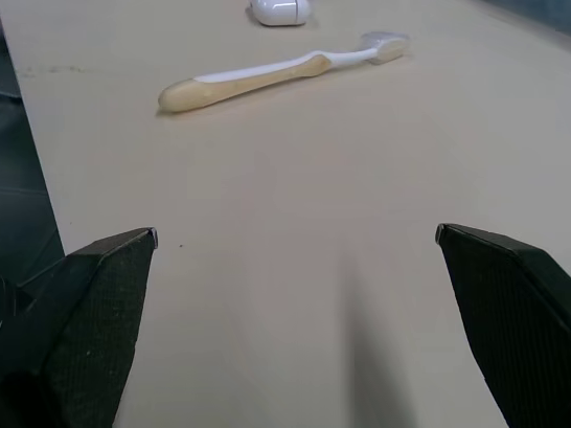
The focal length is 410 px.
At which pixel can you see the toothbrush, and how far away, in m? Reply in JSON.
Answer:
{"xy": [278, 70], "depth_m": 0.245}

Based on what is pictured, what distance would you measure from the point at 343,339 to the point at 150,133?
143 millimetres

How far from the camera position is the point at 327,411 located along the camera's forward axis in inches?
4.44

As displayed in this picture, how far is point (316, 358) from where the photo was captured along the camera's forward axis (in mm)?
124

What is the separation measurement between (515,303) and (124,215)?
14.1cm

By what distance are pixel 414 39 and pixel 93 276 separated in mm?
318

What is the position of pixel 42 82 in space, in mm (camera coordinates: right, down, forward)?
(-143, -78, 239)

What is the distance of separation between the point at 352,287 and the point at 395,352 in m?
0.03

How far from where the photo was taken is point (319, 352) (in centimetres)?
12.5

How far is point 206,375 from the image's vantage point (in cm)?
11.5

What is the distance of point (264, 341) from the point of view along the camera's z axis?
0.13 meters

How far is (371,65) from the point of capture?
280 millimetres

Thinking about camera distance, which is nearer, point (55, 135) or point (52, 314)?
point (52, 314)

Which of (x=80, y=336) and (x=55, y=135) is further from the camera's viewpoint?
(x=55, y=135)

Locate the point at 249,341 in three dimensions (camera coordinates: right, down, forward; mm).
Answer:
(-11, 39, 126)

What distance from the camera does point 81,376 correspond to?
62 millimetres

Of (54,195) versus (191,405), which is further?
(54,195)

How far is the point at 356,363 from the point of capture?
4.84 inches
